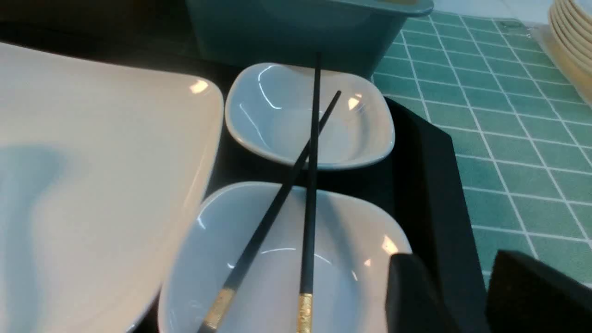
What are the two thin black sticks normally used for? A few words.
Picking up food
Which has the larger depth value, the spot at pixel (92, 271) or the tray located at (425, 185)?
tray located at (425, 185)
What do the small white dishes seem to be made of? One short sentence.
They seem to be made of glazed ceramic.
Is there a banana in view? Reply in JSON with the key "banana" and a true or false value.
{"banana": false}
